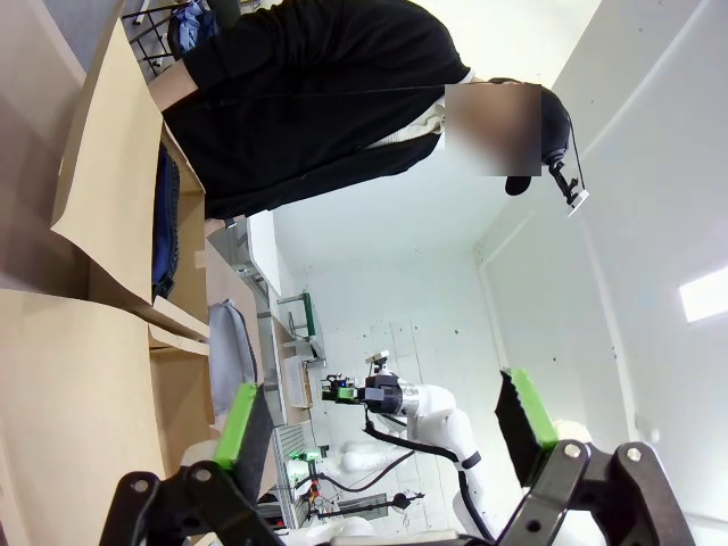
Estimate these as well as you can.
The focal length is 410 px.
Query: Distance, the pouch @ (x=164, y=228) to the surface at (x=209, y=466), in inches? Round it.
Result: Roughly 18 in.
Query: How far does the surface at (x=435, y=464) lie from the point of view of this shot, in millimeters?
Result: Roughly 3284 mm.
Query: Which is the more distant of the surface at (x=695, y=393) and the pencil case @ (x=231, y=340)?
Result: The surface at (x=695, y=393).
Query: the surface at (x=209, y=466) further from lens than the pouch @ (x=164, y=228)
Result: No.
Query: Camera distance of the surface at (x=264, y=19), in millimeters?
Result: Roughly 569 mm.
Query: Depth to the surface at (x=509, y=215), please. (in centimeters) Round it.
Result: Roughly 368 cm.
